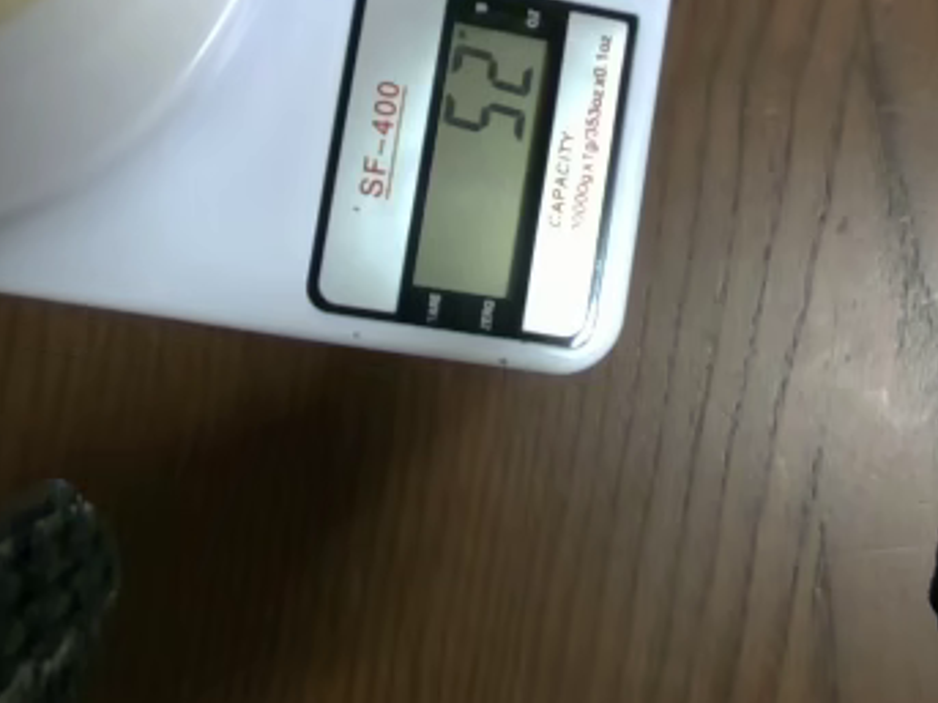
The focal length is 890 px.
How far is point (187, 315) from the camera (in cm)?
16.0
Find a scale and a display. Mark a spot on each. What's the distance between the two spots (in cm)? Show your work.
Scale: at (296, 132), depth ≈ 16.7 cm
Display: at (499, 77), depth ≈ 17.6 cm
Gap in the image plane ≈ 3.9 cm
Depth gap = 17.6 - 16.7 = 0.9 cm
Total distance = sqrt(gap in the image plane^2 + depth gap^2) = sqrt(3.9^2 + 0.9^2) = 4.0 cm
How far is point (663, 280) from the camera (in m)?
0.20
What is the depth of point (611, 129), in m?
0.18
